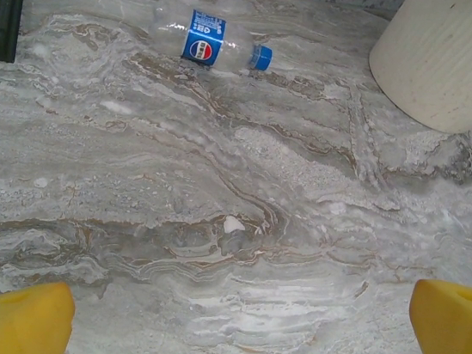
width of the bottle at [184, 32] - 2.2 inches
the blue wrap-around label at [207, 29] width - 1.6 inches
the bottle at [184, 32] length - 6.1 inches
